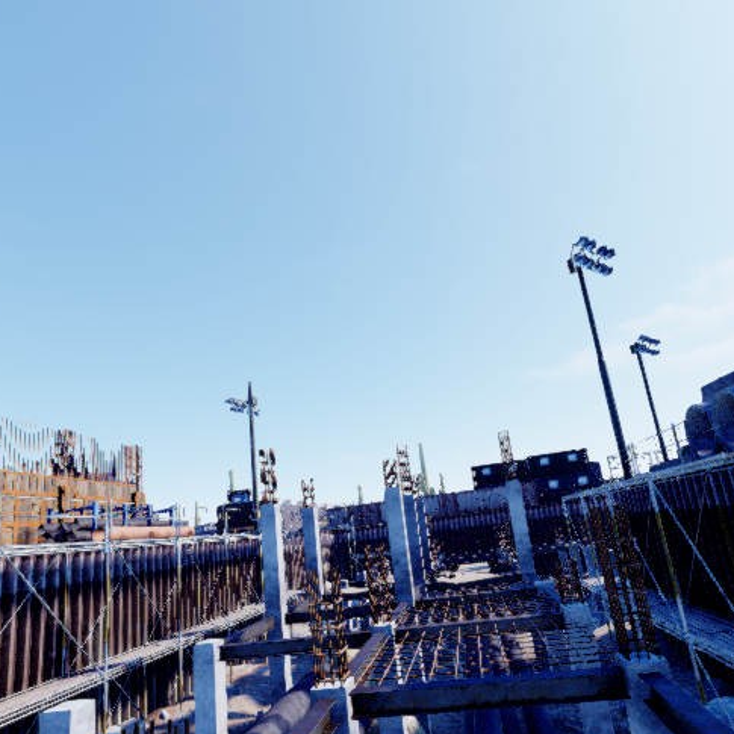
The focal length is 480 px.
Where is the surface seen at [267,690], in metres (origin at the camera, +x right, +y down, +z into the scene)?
(-4.26, 14.05, 19.79)

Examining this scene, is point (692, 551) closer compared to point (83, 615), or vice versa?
point (692, 551)

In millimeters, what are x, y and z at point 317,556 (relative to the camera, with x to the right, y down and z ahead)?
(-2347, 9274, 22706)

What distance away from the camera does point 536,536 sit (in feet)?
141

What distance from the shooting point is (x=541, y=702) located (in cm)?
698

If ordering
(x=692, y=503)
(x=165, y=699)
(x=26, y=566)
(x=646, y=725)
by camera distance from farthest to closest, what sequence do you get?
(x=165, y=699) > (x=26, y=566) > (x=692, y=503) > (x=646, y=725)

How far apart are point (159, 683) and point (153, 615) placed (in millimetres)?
2713

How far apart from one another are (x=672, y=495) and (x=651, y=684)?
33.7 feet

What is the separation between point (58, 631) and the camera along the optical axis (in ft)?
50.0

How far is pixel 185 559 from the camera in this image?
878 inches

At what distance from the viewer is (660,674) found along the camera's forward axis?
655 centimetres

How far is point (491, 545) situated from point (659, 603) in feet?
99.7

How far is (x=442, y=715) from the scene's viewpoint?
17.9 meters

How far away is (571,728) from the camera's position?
12434 millimetres

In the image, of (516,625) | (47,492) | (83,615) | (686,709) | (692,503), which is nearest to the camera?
(686,709)

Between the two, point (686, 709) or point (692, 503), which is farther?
point (692, 503)

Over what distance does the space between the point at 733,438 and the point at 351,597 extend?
16.9 m

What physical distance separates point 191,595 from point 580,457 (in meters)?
40.8

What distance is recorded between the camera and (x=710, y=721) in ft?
16.2

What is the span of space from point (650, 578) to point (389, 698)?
14.7 m

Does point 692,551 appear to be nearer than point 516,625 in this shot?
No

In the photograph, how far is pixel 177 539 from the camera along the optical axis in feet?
63.7

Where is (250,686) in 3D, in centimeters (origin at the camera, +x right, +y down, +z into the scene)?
(-511, 1426, 2041)
